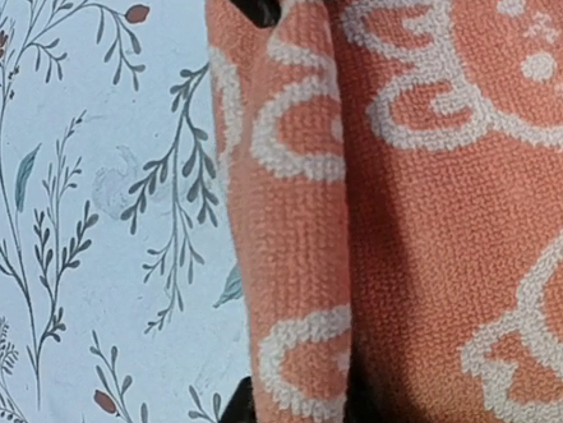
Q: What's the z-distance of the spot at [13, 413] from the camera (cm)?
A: around 15.5 cm
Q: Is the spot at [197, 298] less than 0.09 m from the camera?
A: no
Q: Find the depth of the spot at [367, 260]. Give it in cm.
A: around 8.7 cm
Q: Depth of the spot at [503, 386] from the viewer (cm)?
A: around 7.3 cm
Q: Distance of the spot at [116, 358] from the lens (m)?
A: around 0.129 m
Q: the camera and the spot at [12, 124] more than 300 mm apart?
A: no
